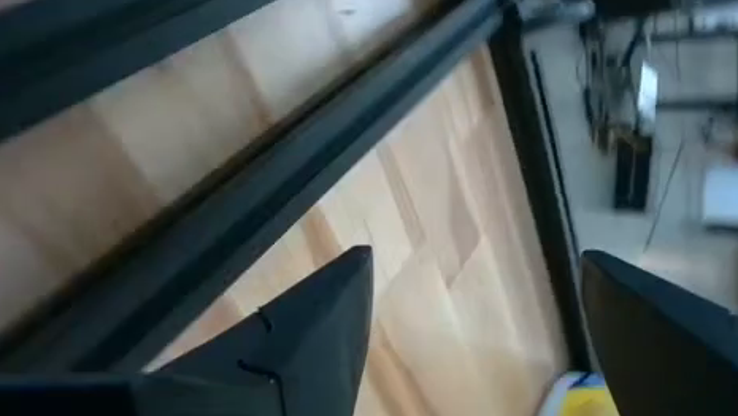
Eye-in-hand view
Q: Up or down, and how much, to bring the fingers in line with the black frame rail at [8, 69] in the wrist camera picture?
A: Up: 43 mm.
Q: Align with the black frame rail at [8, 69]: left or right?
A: Left.
